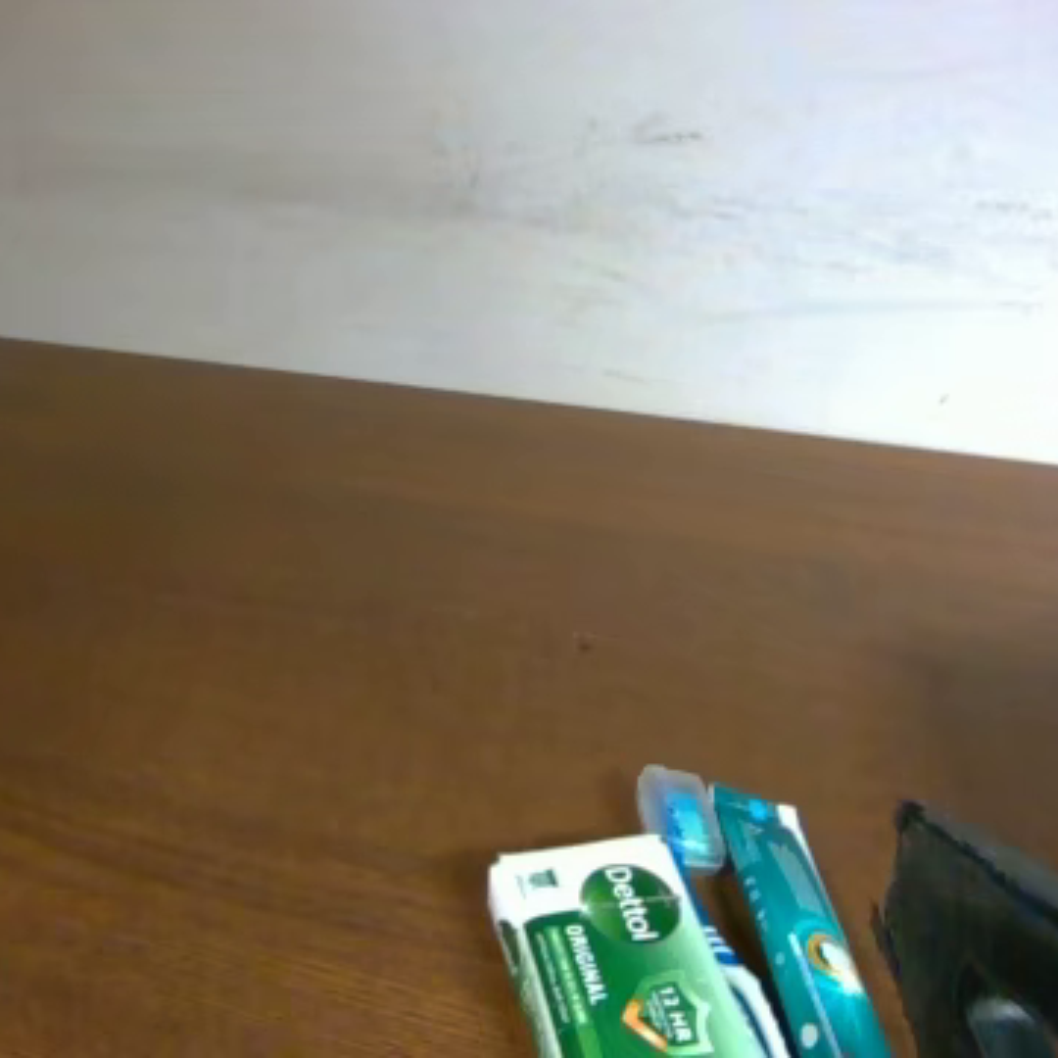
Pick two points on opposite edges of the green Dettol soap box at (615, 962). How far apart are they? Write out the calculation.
Real size ≈ 5.2 cm
Edges: (520, 998), (702, 930)
Apparent size = √((702 - 520)² + (998 - 930)²) = 194 px
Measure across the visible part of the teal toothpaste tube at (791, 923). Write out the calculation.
Real size ≈ 2.3 cm
Edges: (758, 936), (830, 910)
Apparent size = √((830 - 758)² + (936 - 910)²) = 77 px
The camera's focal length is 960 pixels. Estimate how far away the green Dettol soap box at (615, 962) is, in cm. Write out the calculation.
Distance from the camera = focal length × real size / apparent size = 960 × 5.2 / 194 = 25.7 cm
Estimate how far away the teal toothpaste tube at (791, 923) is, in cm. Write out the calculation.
Distance from the camera = focal length × real size / apparent size = 960 × 2.3 / 77 = 28.7 cm
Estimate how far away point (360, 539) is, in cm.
48.9
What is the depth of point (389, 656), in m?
0.407
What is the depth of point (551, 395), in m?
0.643
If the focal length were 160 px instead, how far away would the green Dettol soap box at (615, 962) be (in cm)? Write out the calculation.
Distance from the camera = focal length × real size / apparent size = 160 × 5.2 / 194 = 4.3 cm
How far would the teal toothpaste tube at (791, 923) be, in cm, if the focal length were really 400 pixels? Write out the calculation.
Distance from the camera = focal length × real size / apparent size = 400 × 2.3 / 77 = 11.9 cm
